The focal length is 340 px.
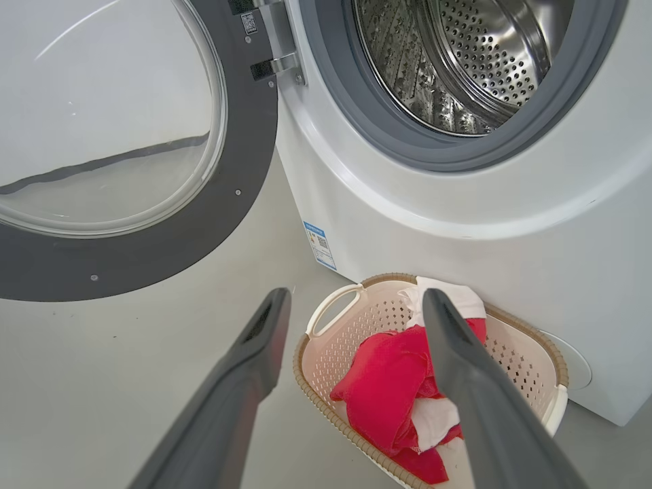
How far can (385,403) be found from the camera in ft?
1.228

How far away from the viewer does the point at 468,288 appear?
419mm

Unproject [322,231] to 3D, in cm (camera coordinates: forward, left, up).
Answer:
(66.6, 0.6, 2.5)

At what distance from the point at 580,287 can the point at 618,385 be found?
5.28 inches

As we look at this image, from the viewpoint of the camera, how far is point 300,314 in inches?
27.23

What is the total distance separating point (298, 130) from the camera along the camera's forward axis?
529 mm

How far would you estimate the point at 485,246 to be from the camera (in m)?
0.374

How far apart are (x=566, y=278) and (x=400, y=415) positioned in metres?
0.227

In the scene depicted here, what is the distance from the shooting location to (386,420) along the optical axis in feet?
1.206

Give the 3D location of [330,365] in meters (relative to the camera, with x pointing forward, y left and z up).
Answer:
(0.483, -0.006, -0.175)

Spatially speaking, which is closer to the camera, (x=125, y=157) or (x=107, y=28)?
(x=107, y=28)

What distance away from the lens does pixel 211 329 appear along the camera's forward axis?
72.5cm

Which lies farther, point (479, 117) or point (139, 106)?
point (479, 117)

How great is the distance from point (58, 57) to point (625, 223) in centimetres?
56.0

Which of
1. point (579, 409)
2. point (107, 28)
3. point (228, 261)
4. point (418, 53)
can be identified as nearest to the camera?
point (107, 28)

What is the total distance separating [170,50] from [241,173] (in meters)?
0.170

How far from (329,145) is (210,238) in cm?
23.2

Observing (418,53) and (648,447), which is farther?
(418,53)

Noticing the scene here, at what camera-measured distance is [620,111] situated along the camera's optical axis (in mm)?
230

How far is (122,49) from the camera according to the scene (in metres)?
0.370

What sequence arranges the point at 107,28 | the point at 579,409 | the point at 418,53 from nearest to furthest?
the point at 107,28, the point at 579,409, the point at 418,53

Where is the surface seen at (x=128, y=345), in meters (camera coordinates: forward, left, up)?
(0.759, 0.439, -0.224)

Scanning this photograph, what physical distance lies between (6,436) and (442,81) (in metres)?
1.073
